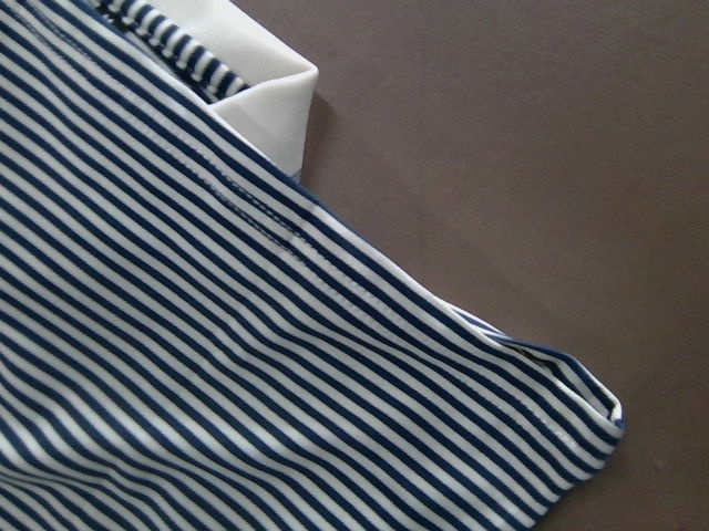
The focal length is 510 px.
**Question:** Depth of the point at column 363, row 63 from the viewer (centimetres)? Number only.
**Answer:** 18.9

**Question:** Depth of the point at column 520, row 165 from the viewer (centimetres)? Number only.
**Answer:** 18.6

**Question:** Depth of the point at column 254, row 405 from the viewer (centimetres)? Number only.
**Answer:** 18.9

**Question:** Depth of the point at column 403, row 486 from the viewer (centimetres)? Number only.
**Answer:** 18.5

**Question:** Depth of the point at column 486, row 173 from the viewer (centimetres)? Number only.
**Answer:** 18.6

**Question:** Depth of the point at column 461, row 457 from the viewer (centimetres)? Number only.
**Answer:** 18.4

